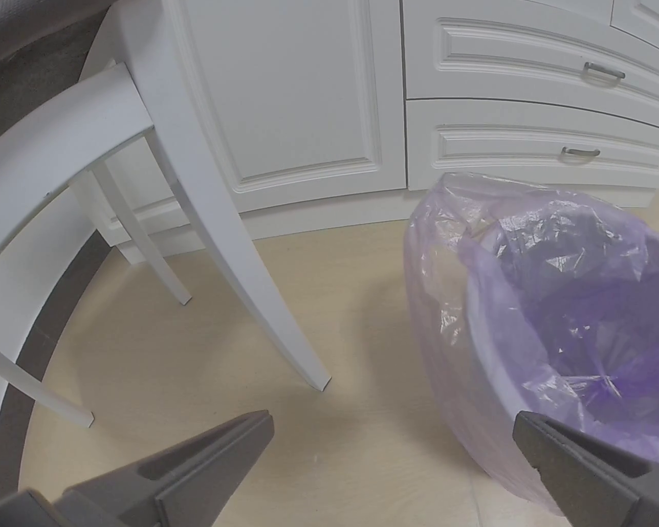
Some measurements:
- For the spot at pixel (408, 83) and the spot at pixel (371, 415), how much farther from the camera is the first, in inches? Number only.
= 3
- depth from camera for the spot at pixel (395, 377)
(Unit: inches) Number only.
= 13
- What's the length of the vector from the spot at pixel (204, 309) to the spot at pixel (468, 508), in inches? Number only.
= 22
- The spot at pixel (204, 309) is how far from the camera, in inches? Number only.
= 21
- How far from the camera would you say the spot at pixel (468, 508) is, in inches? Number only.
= 8
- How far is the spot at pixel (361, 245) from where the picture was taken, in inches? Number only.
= 22
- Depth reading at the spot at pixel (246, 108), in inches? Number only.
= 17
